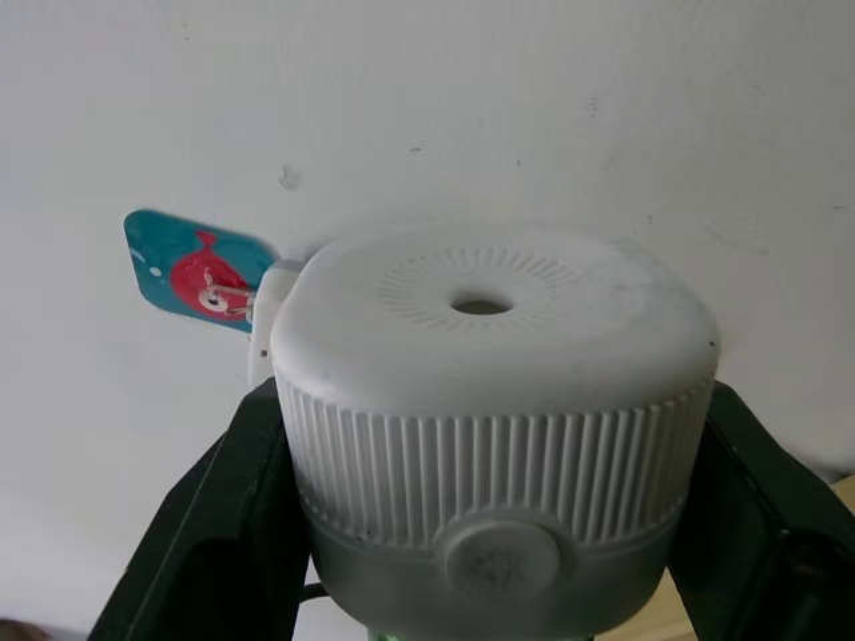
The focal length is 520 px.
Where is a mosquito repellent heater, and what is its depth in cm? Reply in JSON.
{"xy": [488, 362], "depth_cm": 5.8}
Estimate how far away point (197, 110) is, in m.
0.211
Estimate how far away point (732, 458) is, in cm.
6.5
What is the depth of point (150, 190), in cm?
24.4
